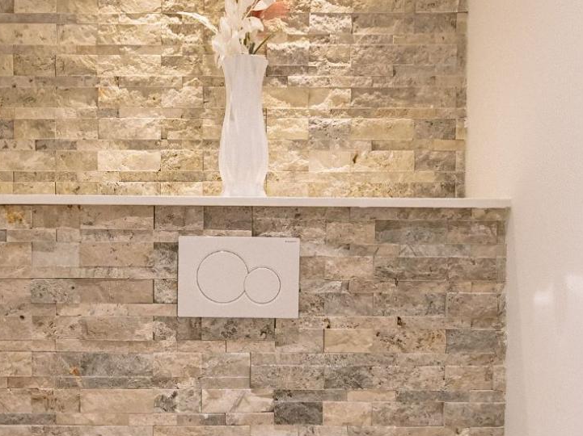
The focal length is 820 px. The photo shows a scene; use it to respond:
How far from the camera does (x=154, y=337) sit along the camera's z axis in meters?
1.71

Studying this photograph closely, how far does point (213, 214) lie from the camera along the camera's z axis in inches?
67.8

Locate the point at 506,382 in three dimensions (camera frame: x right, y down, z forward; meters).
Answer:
(0.45, 0.35, 1.78)

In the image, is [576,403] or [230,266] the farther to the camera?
[230,266]

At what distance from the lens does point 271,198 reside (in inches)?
68.2

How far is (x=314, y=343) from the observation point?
1746 mm

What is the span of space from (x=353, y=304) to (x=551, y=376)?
42 cm

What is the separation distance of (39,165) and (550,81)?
1180 mm

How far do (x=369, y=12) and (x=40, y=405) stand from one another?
1207mm

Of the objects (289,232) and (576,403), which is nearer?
(576,403)

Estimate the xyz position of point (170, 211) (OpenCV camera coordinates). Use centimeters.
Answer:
(-26, -1, 171)

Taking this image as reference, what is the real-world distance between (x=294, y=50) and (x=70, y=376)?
0.95 meters

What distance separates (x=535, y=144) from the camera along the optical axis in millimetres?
1640

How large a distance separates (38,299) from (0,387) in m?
0.20

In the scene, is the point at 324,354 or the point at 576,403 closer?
the point at 576,403

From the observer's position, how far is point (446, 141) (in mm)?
2077

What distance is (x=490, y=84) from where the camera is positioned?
1899mm

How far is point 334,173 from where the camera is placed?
80.9 inches

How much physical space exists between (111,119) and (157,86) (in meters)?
0.14

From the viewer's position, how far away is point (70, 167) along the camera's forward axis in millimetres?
1992

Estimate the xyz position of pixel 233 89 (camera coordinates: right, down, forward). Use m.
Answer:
(-0.13, -0.29, 1.87)
